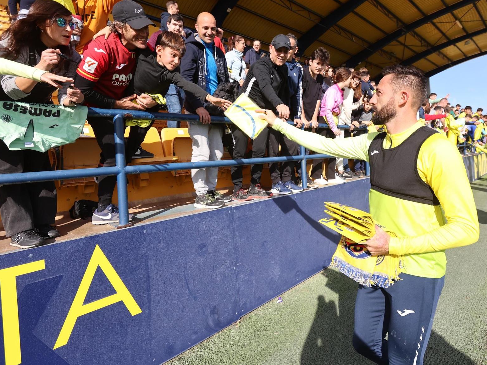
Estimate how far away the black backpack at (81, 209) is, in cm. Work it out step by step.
Edges: (69, 209), (95, 209)
True size ≈ 24.1 cm
Size in pixels = 95 − 69 = 26 px
Focal length ≈ 300 px
Depth = focal length × true size ÷ size in pixels = 300 × 24.1 ÷ 26 = 278.1 cm
